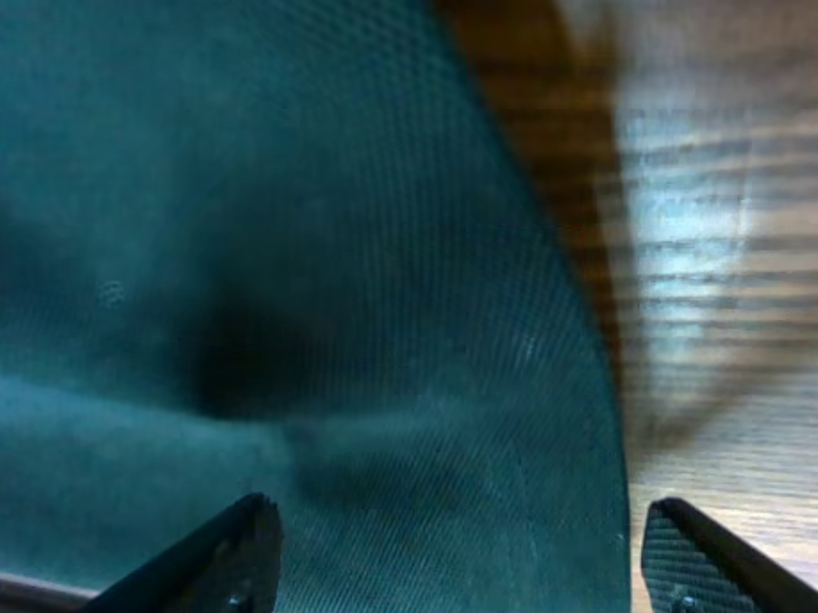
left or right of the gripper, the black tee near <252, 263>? Left
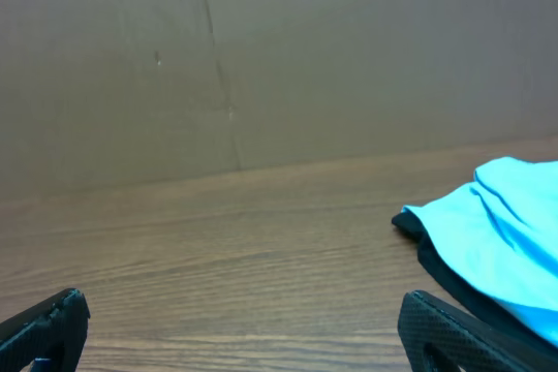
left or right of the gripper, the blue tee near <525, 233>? Right
